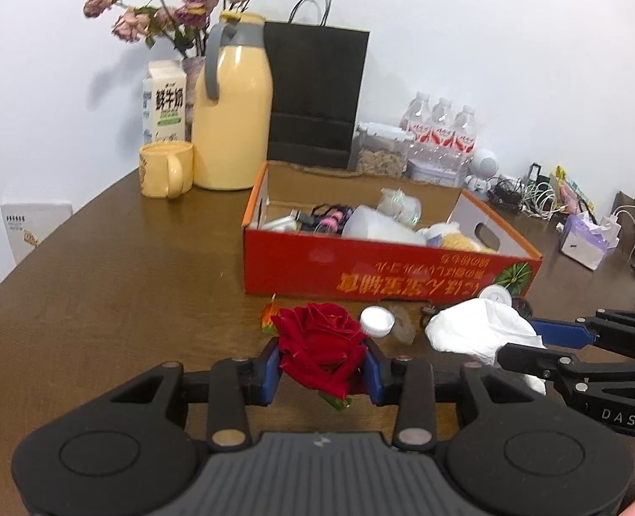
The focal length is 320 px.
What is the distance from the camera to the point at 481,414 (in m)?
0.062

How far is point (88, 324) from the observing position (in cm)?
22.4

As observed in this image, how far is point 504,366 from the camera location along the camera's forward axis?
0.163m

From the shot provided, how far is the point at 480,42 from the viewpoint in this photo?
0.586 m

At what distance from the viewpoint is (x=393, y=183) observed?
471mm

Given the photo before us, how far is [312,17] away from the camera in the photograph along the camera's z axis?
57.0 cm

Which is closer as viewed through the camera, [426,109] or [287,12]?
[287,12]

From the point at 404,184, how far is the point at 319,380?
0.408m

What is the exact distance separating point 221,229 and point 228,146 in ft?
0.554

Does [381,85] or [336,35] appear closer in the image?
[336,35]

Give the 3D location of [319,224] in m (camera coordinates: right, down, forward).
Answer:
(0.002, -0.035, 0.331)

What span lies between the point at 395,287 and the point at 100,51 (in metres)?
0.896

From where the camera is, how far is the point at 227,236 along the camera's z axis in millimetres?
383

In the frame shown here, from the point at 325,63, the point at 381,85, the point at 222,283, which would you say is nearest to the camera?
the point at 222,283

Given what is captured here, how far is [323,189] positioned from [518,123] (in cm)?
64.6

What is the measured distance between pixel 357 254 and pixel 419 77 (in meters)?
0.609

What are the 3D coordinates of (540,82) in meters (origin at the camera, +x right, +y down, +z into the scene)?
(0.618, -0.497, 0.621)

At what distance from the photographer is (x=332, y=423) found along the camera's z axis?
0.189 metres

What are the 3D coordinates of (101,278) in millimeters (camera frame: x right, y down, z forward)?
(-228, 20, 279)

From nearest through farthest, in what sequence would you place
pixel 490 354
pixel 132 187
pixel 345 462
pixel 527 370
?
pixel 345 462 < pixel 527 370 < pixel 490 354 < pixel 132 187

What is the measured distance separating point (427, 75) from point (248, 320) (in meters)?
0.700

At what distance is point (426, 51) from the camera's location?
0.610 meters
